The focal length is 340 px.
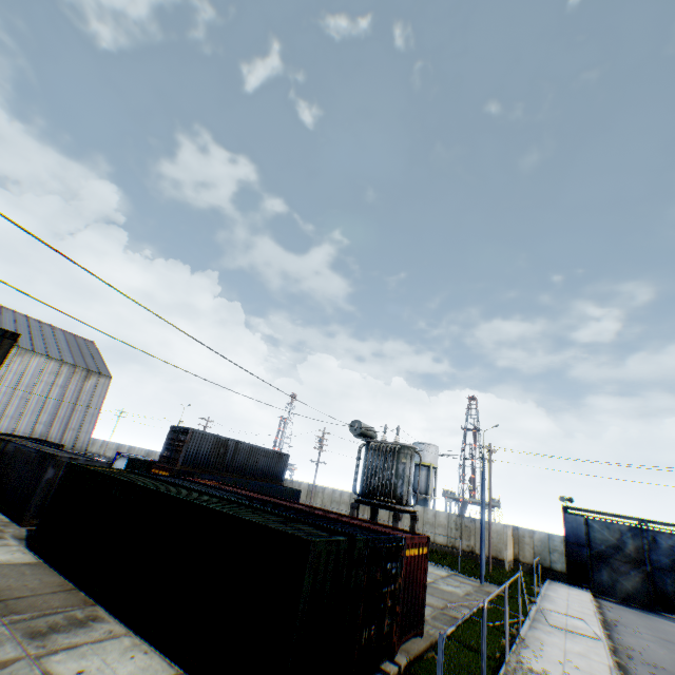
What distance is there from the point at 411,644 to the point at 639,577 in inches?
1133

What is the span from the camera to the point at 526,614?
56.7 feet

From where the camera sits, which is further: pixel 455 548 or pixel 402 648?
pixel 455 548

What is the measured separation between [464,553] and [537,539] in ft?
22.7

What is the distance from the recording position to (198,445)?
26.2m

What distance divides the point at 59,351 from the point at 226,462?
97.6 feet

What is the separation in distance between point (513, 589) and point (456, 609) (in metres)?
10.1

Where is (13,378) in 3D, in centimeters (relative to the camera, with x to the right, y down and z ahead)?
(-3423, 429, 3562)

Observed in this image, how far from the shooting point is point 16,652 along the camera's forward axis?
6.66 m

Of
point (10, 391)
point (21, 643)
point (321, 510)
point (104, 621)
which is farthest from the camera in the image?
point (10, 391)

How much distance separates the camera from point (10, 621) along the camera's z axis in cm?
762

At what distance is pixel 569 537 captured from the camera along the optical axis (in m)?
30.0

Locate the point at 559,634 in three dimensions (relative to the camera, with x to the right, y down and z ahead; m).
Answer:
(9.58, 12.81, 14.56)

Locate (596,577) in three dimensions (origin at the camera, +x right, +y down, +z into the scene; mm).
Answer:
(21577, 19995, 28125)

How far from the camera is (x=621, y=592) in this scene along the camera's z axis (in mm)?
27047

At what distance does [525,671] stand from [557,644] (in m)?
4.43

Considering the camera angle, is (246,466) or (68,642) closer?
(68,642)

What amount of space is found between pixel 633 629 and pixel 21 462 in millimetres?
34311

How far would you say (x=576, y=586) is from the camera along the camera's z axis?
27.9 m

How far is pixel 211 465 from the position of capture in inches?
1064

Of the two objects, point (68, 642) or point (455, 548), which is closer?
point (68, 642)

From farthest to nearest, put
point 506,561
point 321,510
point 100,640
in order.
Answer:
point 506,561 > point 321,510 > point 100,640

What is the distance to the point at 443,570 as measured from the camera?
23766mm
